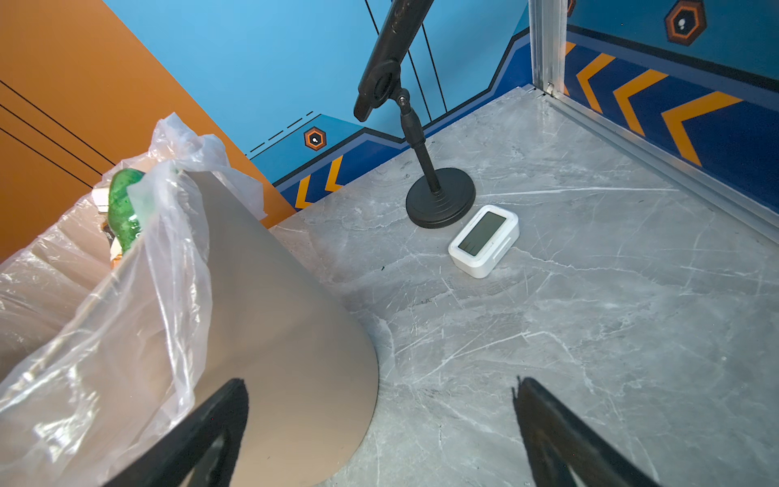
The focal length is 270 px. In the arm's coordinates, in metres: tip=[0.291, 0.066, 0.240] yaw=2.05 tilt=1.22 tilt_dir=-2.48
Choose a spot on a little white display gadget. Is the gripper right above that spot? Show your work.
Little white display gadget: pixel (480, 246)
Going straight down, the gripper lands at: (488, 449)
Gap right in the image ≈ 0.044 m (measured parallel to the ground, though from here the point appears left of the landing spot)
Gap up in the image ≈ 0.189 m
Image right, in the arm's axes = (cos(yaw), sin(yaw)) = (cos(2.05), sin(2.05)) = (-0.461, 0.887)
Image up, in the arm's axes = (-sin(yaw), cos(yaw)) = (-0.887, -0.461)
Move = gap right × image right + gap up × image up = 0.044 × (-0.461, 0.887) + 0.189 × (-0.887, -0.461) = (-0.188, -0.048) m
Goal = tip + move = (0.291, 0.066) + (-0.188, -0.048) = (0.103, 0.018) m
Distance to move = √((-0.188)² + (-0.048)²) = 0.194 m
Lined up (within 0.02 m)? 0.194 ≥ 0.02, so no
